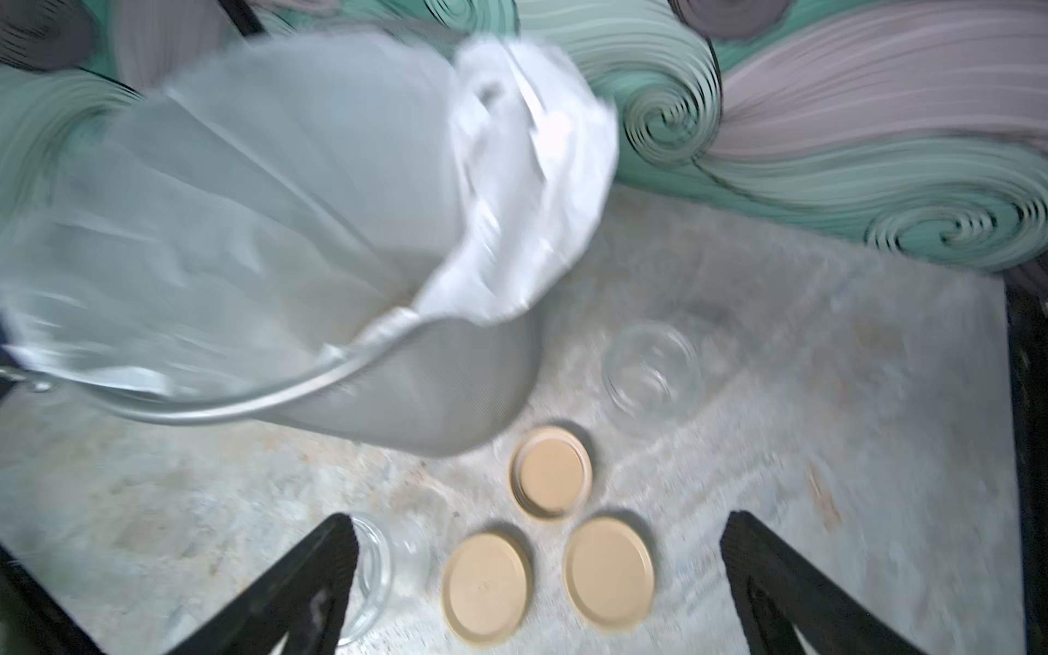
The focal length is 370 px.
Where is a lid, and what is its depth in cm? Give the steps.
Pixel: (609, 571)
Endpoints: (563, 574), (653, 574)
Span in pixels = 653 - 563 = 90 px
Real span ≈ 8.1 cm
Depth = focal length · real span / span in pixels = 370 · 8.1 / 90 = 33.3 cm
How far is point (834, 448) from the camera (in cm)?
36.5
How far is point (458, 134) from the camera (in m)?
0.236
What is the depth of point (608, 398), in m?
0.413
